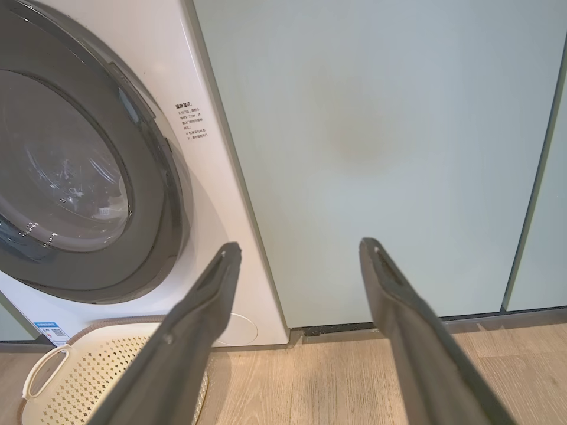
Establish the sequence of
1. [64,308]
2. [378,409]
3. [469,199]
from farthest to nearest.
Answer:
1. [64,308]
2. [378,409]
3. [469,199]

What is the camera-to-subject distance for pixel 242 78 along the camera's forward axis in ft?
1.12

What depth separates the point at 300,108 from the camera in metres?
0.35

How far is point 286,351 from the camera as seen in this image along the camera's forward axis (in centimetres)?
62.1

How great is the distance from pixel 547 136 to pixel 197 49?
44.8 centimetres

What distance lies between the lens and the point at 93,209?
486mm

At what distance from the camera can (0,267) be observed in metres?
0.52

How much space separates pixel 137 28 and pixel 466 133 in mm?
412

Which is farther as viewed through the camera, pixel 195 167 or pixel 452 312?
pixel 452 312

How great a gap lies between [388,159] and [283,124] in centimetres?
14.6

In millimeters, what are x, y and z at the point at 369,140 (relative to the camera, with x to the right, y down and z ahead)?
(111, -93, 365)

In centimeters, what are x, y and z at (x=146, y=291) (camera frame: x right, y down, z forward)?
(-23.3, 13.5, 50.0)

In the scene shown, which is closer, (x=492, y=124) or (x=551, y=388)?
(x=492, y=124)

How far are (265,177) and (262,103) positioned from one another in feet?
0.33

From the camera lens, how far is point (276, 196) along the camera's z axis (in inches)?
16.53

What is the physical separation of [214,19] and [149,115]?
0.440 feet

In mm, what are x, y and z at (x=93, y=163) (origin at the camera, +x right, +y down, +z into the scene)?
(-280, -73, 432)

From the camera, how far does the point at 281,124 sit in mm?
365

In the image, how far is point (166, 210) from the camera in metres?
0.41

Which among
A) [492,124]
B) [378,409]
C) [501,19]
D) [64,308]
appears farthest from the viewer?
[64,308]

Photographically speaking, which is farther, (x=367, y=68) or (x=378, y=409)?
(x=378, y=409)

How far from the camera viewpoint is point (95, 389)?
607 millimetres

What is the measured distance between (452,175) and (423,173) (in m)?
0.04
